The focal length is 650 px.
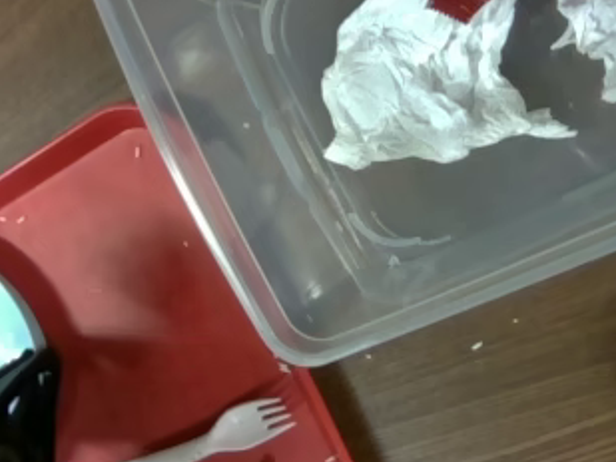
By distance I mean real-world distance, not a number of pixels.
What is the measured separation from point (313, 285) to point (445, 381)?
85 millimetres

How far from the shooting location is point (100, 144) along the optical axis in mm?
374

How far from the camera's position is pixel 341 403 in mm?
353

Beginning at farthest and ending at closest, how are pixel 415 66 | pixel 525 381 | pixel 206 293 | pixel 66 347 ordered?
pixel 66 347 > pixel 206 293 > pixel 525 381 > pixel 415 66

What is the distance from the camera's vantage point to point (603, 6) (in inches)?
10.15

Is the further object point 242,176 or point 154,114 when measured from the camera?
point 242,176

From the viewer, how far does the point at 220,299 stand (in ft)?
1.200

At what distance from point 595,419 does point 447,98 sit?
172 millimetres

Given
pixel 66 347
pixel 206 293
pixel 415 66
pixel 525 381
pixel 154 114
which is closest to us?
pixel 154 114

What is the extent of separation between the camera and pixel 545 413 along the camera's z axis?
0.317 metres

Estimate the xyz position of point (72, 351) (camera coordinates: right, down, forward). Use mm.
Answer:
(-146, 75, 407)

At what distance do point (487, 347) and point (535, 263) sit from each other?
107 mm

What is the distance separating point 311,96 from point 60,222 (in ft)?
0.577

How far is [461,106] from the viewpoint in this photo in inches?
11.19

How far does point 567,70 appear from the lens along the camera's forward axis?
281 millimetres

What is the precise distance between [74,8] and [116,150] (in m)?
0.082

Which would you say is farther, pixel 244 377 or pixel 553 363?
pixel 244 377

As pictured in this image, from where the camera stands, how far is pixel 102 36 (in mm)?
366

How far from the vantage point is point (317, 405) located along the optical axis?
1.135 ft

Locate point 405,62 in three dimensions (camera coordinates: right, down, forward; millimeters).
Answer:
(44, -76, 292)

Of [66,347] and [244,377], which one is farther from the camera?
[66,347]

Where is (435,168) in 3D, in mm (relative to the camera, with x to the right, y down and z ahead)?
(62, -30, 312)

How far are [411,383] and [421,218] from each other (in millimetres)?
89
